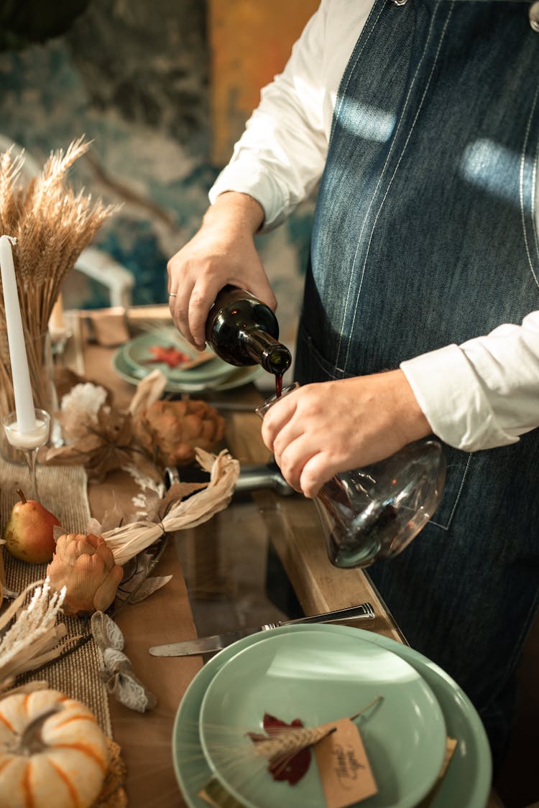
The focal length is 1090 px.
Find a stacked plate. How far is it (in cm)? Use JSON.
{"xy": [183, 372], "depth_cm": 163.8}
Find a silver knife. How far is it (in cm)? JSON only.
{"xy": [240, 633], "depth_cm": 110.7}
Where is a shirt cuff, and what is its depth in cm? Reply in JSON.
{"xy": [455, 400], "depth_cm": 105.8}
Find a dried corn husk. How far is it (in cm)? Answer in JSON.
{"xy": [180, 508], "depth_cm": 123.3}
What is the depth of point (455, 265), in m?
1.234
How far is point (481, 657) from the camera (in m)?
1.403
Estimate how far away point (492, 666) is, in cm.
141.5
